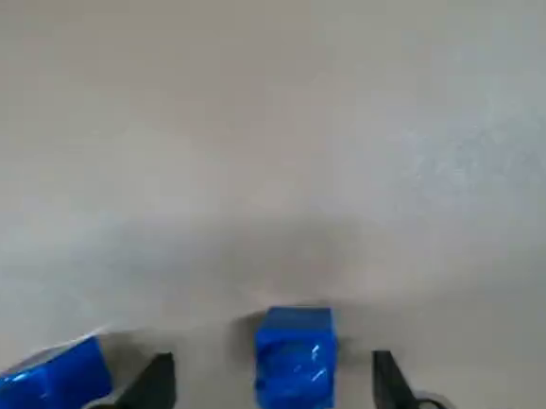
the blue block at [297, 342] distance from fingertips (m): 0.021
